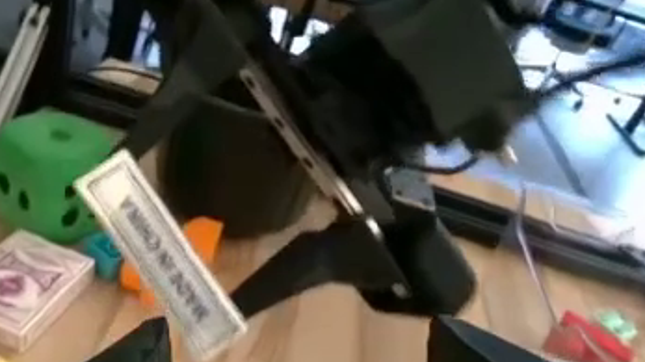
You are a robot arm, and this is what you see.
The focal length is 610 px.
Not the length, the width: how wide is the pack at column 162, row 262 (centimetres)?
1.8
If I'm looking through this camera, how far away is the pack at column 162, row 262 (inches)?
7.0
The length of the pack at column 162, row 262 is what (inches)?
2.6
